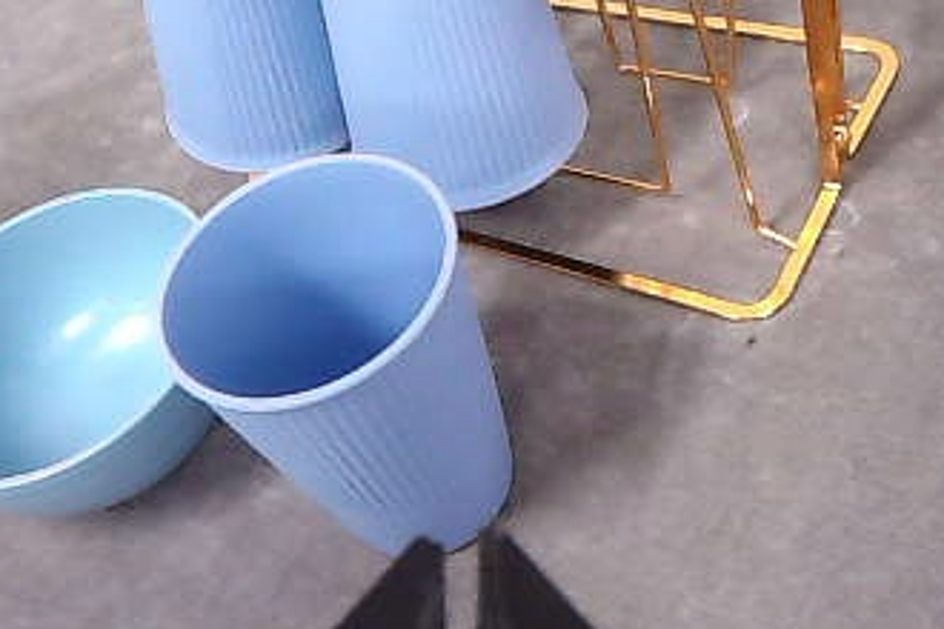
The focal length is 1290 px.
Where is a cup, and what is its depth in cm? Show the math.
Position in the image: (321, 324)
Endpoints: (280, 170), (375, 544)
Size in pixels = sqrt((375 - 280)^2 + (544 - 170)^2) = 386 px
True size ≈ 11.2 cm
Depth = focal length * true size / size in pixels = 1290 * 11.2 / 386 = 37.4 cm
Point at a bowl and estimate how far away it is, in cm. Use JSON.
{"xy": [27, 395], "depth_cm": 45.9}
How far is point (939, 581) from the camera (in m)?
0.340
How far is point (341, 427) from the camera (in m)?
0.311
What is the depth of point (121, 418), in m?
0.452
